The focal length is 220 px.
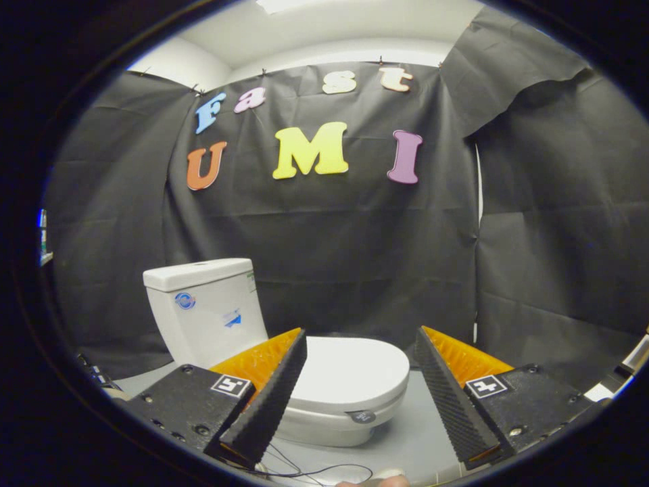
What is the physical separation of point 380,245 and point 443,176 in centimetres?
48.6

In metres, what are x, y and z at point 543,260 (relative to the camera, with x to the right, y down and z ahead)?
(0.649, 0.060, 0.401)

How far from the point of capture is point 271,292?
44.70 inches

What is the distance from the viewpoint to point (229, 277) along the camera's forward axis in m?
0.65

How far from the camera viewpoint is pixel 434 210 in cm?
89.5

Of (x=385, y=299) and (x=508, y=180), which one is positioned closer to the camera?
(x=508, y=180)

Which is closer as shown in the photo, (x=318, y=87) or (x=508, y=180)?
(x=508, y=180)

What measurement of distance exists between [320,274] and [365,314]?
0.32 m

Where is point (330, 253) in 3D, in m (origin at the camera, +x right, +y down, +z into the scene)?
(0.030, 0.054, 1.045)

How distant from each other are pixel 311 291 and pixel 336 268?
191 millimetres

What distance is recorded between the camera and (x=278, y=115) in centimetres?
100.3

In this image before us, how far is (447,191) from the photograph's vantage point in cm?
84.6

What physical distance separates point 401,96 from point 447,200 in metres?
0.75

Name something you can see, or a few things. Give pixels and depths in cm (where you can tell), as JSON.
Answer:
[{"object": "black cloth wall", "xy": [535, 223], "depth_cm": 43.9}, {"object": "floor", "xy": [414, 433]}, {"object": "toilet", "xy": [343, 372]}]

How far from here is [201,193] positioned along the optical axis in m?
1.14

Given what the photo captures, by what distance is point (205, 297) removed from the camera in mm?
538

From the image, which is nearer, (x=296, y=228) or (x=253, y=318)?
(x=253, y=318)

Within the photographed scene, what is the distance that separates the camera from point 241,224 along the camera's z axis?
111.1cm
